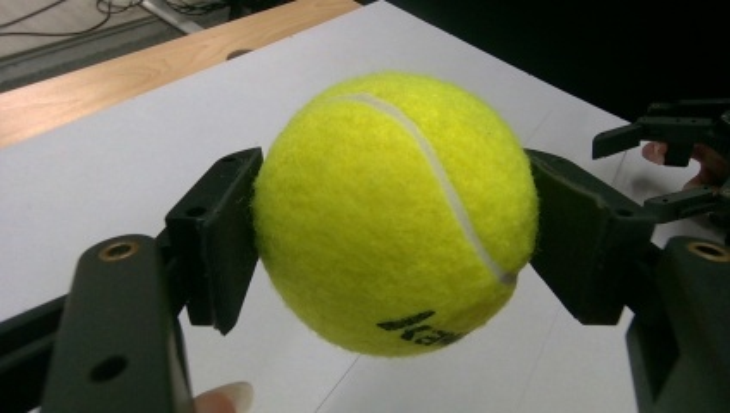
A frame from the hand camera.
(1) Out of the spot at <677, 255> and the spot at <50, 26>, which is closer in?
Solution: the spot at <677, 255>
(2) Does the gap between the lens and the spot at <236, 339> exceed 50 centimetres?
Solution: no
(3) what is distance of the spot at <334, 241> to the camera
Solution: 7.6 centimetres
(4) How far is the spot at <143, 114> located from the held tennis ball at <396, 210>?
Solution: 33.7 centimetres
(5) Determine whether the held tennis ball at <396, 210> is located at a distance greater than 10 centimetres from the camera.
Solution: no
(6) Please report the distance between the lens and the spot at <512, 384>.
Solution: 22.9 centimetres
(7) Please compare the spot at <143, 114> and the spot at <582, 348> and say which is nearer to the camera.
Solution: the spot at <582, 348>
